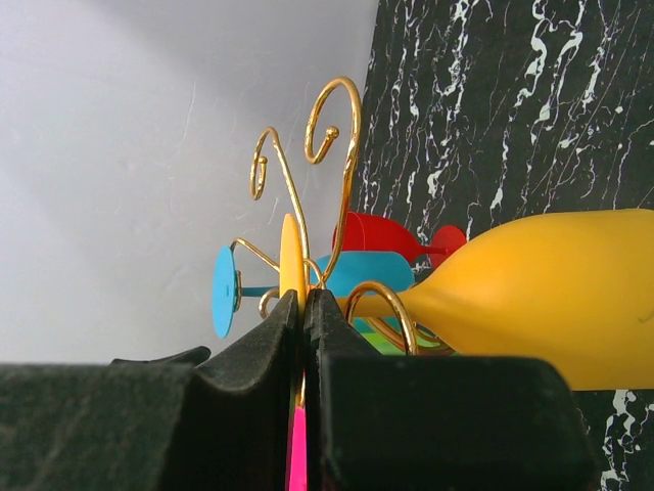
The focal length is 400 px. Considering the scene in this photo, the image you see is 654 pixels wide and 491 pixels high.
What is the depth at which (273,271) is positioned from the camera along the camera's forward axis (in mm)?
847

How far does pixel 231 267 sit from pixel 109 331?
1.820ft

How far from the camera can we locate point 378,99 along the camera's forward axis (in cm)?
75.5

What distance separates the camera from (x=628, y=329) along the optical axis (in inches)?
5.55

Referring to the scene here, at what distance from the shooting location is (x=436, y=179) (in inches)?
23.69

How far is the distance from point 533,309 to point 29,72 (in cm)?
74.6

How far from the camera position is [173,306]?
77.4cm

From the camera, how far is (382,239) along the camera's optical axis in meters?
0.47

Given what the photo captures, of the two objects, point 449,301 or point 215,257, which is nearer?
point 449,301

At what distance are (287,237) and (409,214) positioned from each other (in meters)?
0.51

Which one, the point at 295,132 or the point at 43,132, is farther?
the point at 295,132

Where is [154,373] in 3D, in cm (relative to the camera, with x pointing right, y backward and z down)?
(-1.4, -3.3, 1.0)

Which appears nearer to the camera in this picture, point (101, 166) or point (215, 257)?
point (101, 166)

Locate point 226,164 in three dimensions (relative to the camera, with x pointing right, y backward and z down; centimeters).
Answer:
(-19.0, -75.2, -15.9)

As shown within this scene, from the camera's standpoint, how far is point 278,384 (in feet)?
0.26

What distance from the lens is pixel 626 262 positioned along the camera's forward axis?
14.4cm

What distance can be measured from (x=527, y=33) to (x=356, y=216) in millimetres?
302
